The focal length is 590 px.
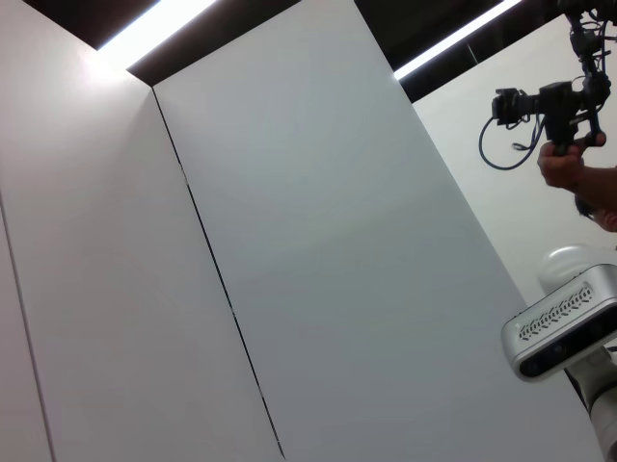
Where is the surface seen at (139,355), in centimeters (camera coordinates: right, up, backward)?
(-22.5, -17.0, -81.9)

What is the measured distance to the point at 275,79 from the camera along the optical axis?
3.883 ft

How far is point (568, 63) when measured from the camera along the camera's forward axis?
3.680 meters

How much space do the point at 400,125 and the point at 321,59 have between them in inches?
8.74

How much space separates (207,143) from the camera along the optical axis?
122.2cm

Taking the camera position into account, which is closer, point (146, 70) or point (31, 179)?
point (31, 179)

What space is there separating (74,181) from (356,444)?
24.07 inches

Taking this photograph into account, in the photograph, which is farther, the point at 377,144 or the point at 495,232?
the point at 495,232

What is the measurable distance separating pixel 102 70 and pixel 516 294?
84.6 centimetres

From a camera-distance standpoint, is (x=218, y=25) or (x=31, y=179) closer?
(x=31, y=179)

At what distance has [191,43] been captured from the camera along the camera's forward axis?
348.5 centimetres

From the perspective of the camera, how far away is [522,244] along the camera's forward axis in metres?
3.323

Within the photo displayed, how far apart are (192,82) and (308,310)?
22.33 inches

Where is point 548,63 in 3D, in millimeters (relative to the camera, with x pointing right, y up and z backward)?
(1568, 1090, -3781)

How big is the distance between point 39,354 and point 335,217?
22.47 inches

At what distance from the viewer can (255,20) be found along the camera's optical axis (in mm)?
3487

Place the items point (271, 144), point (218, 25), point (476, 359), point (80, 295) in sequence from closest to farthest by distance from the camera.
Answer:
point (80, 295)
point (476, 359)
point (271, 144)
point (218, 25)

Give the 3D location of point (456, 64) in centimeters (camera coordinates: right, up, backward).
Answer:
(126.8, 138.9, -485.8)

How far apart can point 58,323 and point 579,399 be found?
0.723 m

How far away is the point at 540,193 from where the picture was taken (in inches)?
133.68

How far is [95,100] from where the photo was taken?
1.049m

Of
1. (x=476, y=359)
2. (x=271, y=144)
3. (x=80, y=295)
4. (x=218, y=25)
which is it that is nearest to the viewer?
(x=80, y=295)

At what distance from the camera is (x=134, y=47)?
2763mm
